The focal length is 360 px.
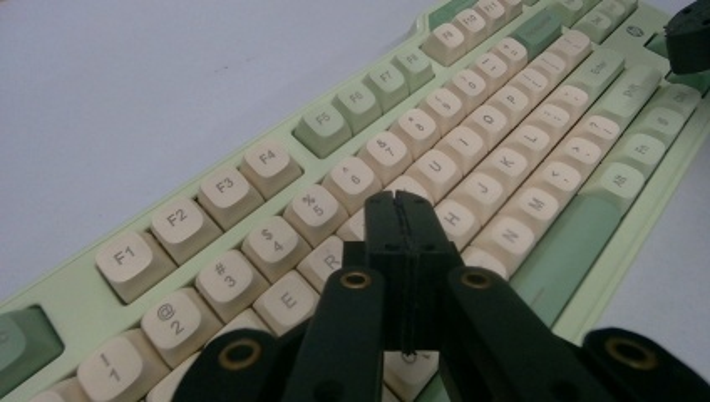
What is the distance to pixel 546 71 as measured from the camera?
180 mm

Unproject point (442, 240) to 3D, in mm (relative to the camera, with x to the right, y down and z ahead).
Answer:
(19, 9, 81)

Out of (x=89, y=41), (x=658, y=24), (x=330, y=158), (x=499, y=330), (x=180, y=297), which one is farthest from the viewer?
(x=89, y=41)

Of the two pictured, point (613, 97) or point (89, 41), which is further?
point (89, 41)

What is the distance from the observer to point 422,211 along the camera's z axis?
91mm

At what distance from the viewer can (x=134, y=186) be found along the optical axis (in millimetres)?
176

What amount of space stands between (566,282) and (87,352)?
0.15 meters

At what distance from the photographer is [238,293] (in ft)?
0.37

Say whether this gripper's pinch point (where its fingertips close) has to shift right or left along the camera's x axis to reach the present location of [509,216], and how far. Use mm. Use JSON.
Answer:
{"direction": "right", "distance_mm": 48}

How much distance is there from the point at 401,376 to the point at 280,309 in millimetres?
41

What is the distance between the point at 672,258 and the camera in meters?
0.16

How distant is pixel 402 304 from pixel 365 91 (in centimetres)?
10.7

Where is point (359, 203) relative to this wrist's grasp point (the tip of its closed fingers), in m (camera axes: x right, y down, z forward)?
(-0.008, -0.007, 0.022)

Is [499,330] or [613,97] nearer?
[499,330]

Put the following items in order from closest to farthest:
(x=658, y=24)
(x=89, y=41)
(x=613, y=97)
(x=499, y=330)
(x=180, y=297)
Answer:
(x=499, y=330) → (x=180, y=297) → (x=613, y=97) → (x=658, y=24) → (x=89, y=41)

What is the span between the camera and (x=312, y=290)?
11.9cm

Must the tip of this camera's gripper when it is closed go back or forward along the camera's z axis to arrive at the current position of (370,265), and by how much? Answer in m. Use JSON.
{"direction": "back", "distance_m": 0.036}

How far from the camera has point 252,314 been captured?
4.51 inches

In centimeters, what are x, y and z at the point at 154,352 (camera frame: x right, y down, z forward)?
(-5.9, 4.5, 10.7)

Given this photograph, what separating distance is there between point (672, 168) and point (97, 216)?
259 millimetres

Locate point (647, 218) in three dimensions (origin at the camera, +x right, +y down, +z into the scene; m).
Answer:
(0.117, 0.007, 0.144)

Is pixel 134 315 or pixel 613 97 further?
pixel 613 97

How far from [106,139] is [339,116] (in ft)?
0.43

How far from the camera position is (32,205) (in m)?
0.17

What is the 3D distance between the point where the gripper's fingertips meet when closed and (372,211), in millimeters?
22

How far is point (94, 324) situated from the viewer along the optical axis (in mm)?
112

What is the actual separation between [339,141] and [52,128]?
165mm
